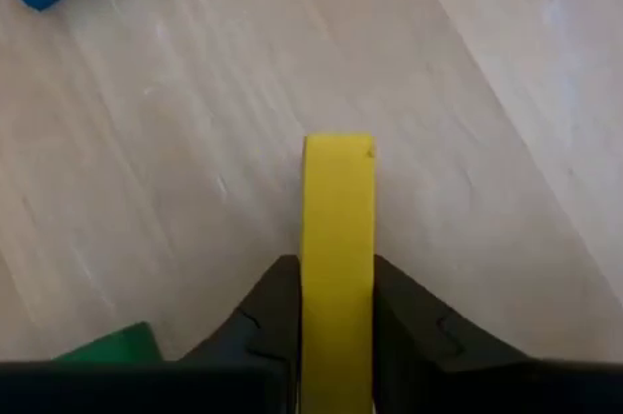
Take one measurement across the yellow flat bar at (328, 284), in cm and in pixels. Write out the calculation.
Actual size ≈ 1.4 cm
Edges: (301, 284), (373, 284)
Apparent size = 373 − 301 = 72 px
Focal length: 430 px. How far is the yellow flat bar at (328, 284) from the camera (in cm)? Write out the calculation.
Distance from the camera = focal length × actual size / apparent size = 430 × 1.4 / 72 = 8.4 cm
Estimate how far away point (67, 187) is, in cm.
12.0
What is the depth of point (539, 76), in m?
0.107
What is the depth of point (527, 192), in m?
0.105
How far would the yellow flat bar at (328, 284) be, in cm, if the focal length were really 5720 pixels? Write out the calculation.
Distance from the camera = focal length × actual size / apparent size = 5720 × 1.4 / 72 = 111.2 cm
